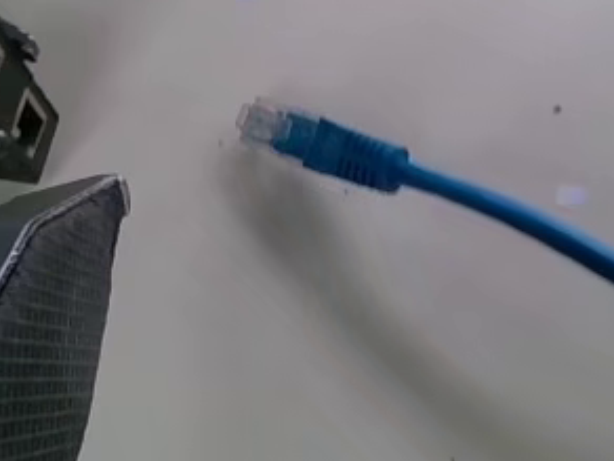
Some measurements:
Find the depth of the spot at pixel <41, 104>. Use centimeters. About 17.8 cm
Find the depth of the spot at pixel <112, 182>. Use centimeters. About 9.9 cm
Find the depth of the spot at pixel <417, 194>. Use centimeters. About 17.7 cm
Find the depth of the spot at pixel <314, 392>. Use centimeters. About 16.5 cm
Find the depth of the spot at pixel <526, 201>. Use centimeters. About 17.1 cm
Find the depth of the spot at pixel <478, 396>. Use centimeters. About 15.8 cm
